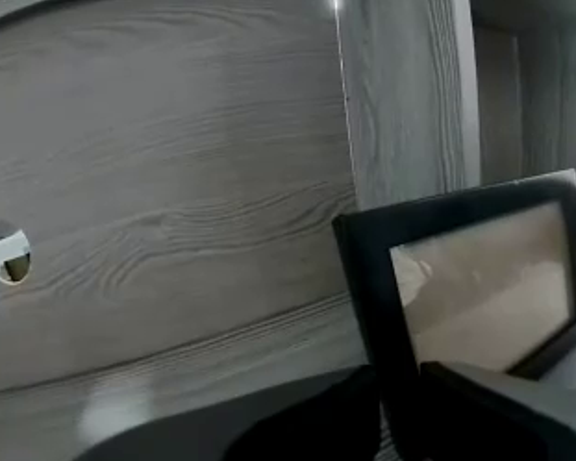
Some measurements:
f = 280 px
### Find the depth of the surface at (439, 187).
13.3 cm

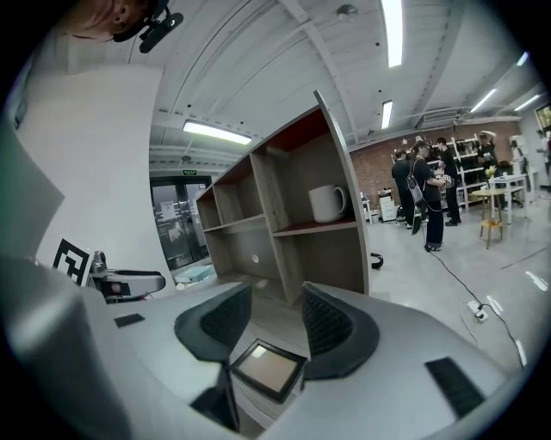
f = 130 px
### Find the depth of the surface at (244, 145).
287.7 cm

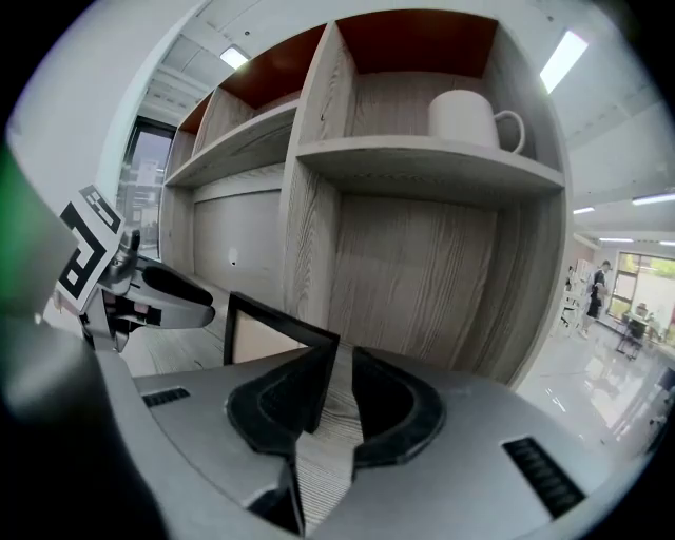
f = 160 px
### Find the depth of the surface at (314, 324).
24.4 cm

